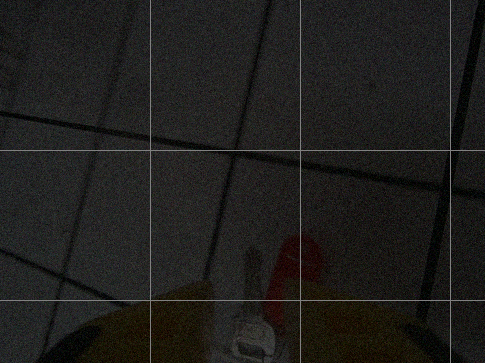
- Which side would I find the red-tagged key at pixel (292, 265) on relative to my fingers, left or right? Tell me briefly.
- Going by the photo, right.
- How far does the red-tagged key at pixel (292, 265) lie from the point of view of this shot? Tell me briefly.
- It's 5.6 inches away.
